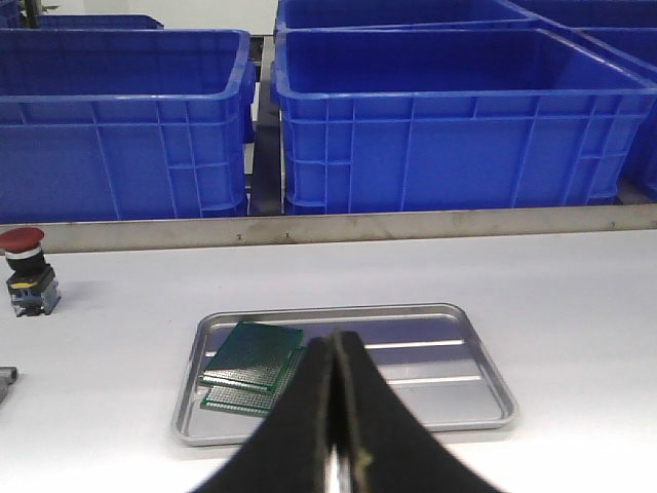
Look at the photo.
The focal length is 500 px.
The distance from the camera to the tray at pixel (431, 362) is 40.2 cm.
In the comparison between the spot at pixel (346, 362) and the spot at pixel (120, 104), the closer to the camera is the spot at pixel (346, 362).
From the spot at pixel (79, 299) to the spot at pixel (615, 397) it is 47.2 cm.
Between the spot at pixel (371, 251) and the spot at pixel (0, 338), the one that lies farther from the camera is the spot at pixel (371, 251).
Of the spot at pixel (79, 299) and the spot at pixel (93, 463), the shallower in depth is the spot at pixel (93, 463).
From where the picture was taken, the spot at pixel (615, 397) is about 37.7 cm away.
